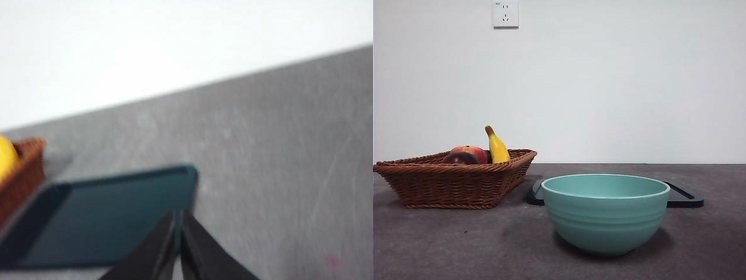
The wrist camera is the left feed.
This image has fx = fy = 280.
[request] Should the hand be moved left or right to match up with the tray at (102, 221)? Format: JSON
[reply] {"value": "left"}
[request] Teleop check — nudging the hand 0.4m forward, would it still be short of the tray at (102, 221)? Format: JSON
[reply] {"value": false}
